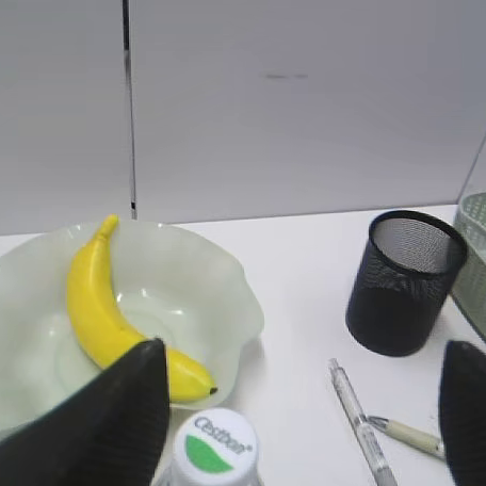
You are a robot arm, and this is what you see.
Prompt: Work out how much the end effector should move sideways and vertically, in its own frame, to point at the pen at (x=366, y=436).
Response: Right: 5.0 centimeters, down: 19.4 centimeters.

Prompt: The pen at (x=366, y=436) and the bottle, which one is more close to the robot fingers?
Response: The bottle.

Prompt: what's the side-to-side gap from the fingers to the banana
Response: Left: 14.0 centimeters.

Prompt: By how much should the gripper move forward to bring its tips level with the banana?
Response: 23.2 centimeters.

